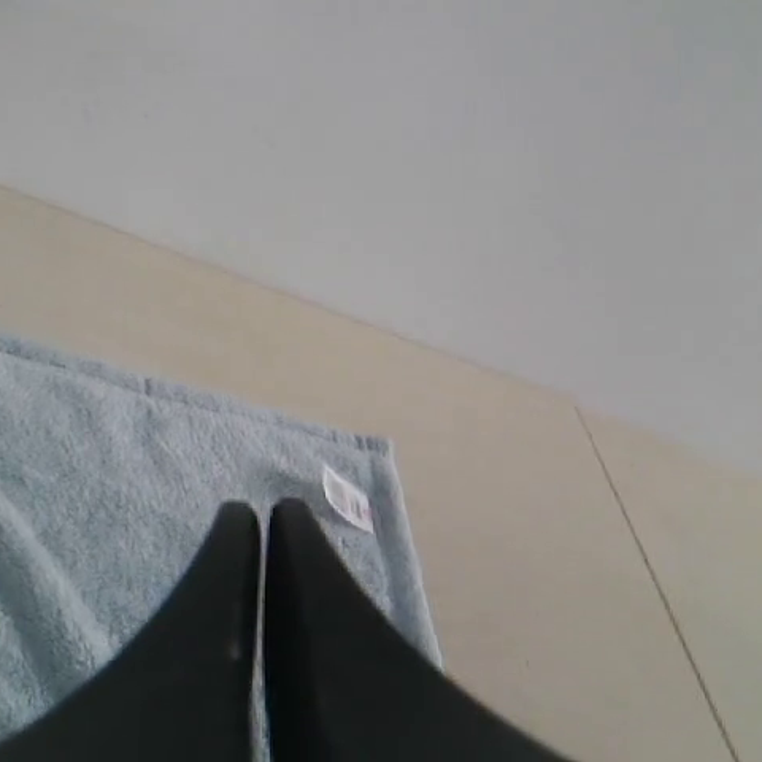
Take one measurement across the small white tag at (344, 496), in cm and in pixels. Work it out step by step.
True span ≈ 4.7 cm
Endpoints: (323, 475), (373, 526)
Span in pixels = sqrt((373 - 323)^2 + (526 - 475)^2) = 71 px
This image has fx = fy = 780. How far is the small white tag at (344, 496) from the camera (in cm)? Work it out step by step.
Depth = focal length * true span / span in pixels = 780 * 4.7 / 71 = 51.6 cm
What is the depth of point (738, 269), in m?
0.633
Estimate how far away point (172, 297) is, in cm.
64.6
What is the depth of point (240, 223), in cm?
65.7
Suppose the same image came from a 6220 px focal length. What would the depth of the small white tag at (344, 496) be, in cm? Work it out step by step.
Depth = focal length * true span / span in pixels = 6220 * 4.7 / 71 = 411.7 cm
